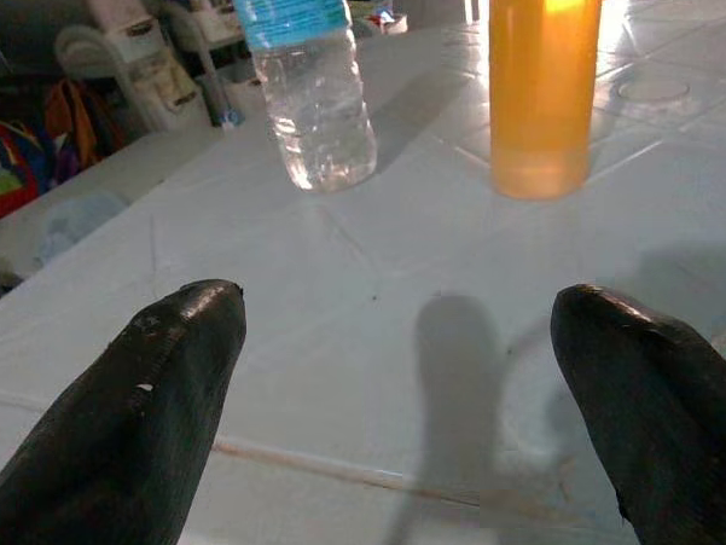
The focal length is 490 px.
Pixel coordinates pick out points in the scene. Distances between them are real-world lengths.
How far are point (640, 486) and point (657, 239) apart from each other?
7.29 inches

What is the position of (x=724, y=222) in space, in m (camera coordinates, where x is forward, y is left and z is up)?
(0.225, -0.167, 0.023)

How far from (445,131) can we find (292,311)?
0.729 feet

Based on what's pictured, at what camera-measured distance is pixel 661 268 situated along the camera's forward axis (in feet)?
0.69

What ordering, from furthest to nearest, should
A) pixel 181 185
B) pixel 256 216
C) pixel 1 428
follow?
pixel 181 185 → pixel 256 216 → pixel 1 428

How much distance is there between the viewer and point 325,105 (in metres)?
0.30

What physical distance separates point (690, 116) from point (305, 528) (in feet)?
1.13

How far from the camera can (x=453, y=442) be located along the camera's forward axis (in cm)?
16.2

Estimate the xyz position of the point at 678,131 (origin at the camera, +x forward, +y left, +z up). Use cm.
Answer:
(30.8, -19.9, 8.9)

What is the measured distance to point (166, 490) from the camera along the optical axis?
6.8 centimetres

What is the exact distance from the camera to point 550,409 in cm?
16.4

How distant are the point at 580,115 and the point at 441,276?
110 millimetres

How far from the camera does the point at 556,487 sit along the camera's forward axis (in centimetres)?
14.3

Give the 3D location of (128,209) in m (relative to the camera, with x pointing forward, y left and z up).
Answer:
(0.389, 0.185, 0.050)

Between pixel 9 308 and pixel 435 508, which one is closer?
pixel 435 508

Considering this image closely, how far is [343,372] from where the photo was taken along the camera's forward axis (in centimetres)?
19.7

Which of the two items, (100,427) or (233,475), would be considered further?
(233,475)

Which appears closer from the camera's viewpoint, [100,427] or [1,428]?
[100,427]

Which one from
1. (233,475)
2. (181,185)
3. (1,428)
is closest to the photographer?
(233,475)

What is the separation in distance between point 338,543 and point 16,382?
0.19 meters

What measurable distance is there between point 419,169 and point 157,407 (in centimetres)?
29.5

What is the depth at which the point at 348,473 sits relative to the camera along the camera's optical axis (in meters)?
0.16

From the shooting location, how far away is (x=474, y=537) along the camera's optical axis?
5.42 inches
